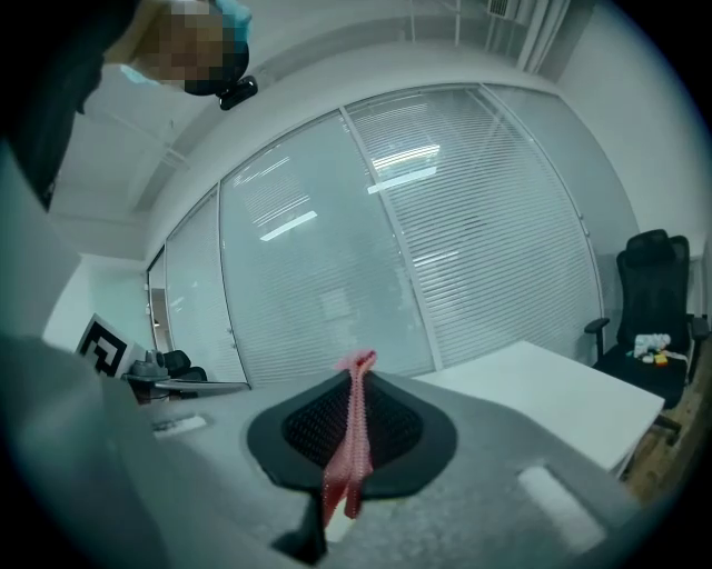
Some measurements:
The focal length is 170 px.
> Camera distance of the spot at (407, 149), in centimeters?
73.5 cm or so.
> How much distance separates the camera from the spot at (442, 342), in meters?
Approximately 0.638 m.
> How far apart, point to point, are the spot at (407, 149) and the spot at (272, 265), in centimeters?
Around 96.6 cm.
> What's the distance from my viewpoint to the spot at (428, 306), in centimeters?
66.6 cm, roughly.
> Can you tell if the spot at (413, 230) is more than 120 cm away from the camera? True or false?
False
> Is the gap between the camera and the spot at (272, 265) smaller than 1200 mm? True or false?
True
